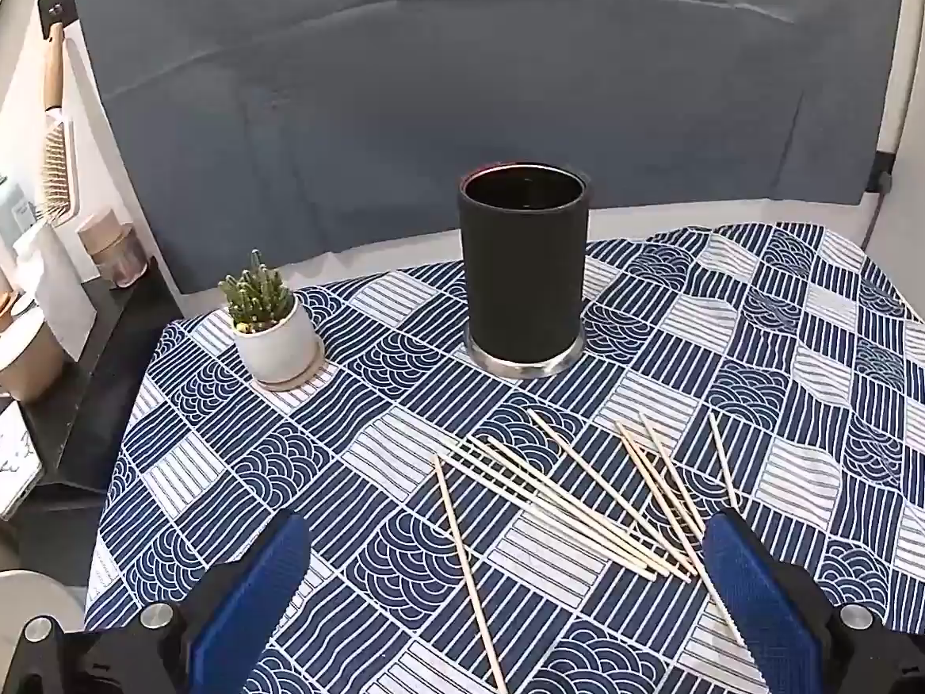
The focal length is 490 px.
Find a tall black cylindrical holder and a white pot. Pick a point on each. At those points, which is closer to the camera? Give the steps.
Tall black cylindrical holder: pixel (525, 216), depth ≈ 33.7 cm
White pot: pixel (278, 351), depth ≈ 40.7 cm
Comparison: 33.7 < 40.7
Answer: tall black cylindrical holder
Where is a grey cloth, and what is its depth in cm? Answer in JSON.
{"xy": [314, 44], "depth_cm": 40.6}
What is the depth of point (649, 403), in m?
0.415
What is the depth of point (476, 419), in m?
0.409
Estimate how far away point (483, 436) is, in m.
0.397
